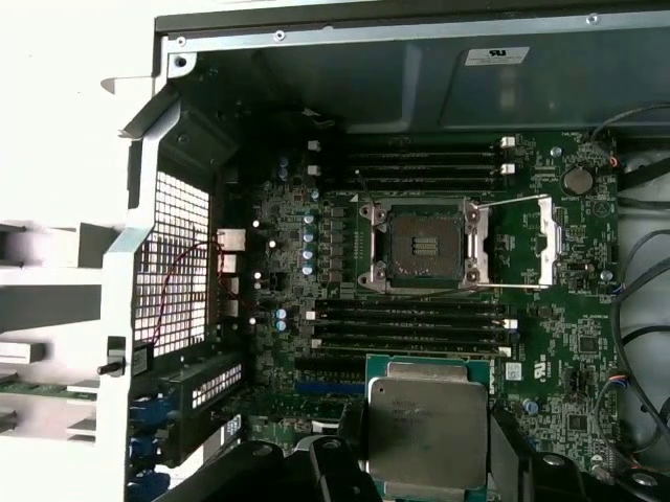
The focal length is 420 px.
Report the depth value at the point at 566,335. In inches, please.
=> 12.0
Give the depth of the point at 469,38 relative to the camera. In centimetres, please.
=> 18.6
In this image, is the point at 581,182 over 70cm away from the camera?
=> No
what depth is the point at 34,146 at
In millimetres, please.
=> 400
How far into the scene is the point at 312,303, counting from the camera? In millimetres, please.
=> 334
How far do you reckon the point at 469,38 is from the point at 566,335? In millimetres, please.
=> 226
